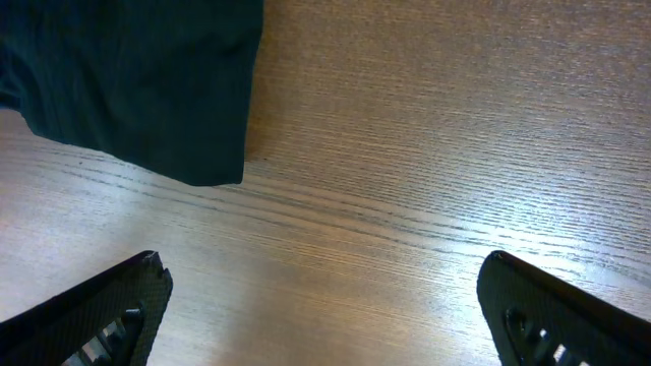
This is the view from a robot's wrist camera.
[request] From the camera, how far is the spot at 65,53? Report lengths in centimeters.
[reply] 20.0 centimeters.
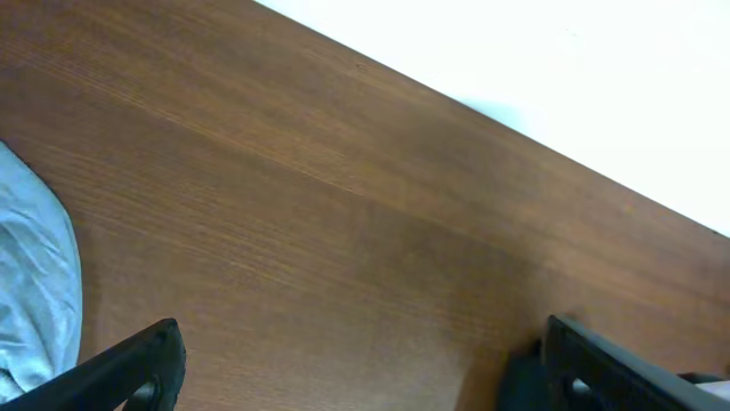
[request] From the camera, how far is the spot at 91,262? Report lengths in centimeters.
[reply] 28.9 centimeters.
